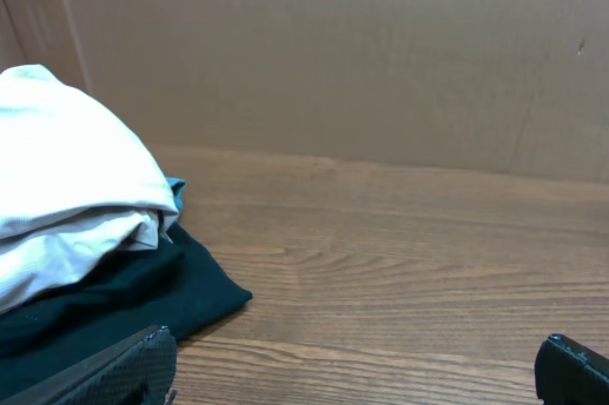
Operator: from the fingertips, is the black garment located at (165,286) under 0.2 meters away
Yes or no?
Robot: No
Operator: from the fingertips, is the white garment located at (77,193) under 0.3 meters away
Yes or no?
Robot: Yes
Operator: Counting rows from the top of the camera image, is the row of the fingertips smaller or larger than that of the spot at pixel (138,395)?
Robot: Smaller
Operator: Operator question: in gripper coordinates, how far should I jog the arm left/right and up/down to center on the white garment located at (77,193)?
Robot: Left: 0.179 meters; down: 0.023 meters
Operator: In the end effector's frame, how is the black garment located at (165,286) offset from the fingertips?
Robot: Left: 0.149 meters; down: 0.107 meters; forward: 0.166 meters
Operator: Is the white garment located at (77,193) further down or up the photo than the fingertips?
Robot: Up
